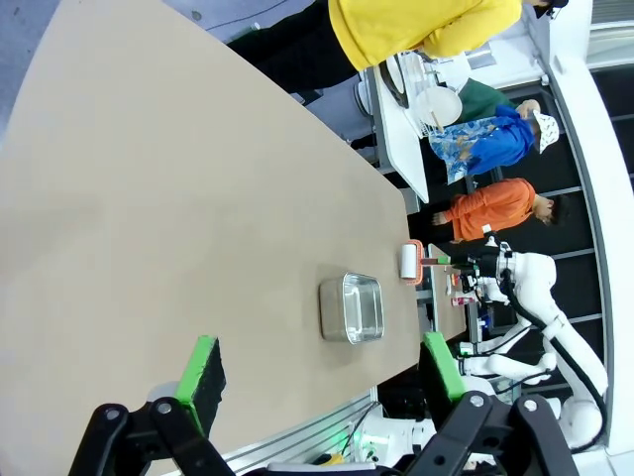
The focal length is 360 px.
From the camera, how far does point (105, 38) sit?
12.52 inches

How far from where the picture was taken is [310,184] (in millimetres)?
681

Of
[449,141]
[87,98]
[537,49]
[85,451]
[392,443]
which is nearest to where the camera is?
[85,451]

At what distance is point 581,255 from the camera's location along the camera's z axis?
130.65 inches

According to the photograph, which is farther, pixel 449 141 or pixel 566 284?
pixel 566 284

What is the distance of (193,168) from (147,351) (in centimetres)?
22.8

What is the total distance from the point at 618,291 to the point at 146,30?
419.8 cm

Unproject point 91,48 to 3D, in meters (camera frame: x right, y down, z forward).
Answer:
(-0.249, -0.217, 0.302)

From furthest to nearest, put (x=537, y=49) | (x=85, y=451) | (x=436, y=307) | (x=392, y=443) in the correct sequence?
(x=537, y=49)
(x=436, y=307)
(x=392, y=443)
(x=85, y=451)

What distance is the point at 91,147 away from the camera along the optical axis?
0.30 metres

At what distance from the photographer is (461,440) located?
0.08 m

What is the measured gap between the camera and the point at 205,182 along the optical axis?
17.38 inches

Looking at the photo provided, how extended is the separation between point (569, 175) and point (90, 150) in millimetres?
4569

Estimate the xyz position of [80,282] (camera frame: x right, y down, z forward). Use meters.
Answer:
(-0.214, 0.035, 0.278)

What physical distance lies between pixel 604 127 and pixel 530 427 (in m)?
4.59

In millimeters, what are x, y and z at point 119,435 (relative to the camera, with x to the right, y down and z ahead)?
(-57, 55, 82)

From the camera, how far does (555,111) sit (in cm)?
352.2

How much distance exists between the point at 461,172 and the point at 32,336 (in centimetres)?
238.3

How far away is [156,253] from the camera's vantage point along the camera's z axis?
359mm

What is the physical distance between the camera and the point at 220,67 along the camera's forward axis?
0.49 m

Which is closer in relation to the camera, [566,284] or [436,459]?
[436,459]

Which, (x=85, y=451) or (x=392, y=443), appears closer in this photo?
(x=85, y=451)

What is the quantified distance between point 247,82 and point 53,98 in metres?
0.34
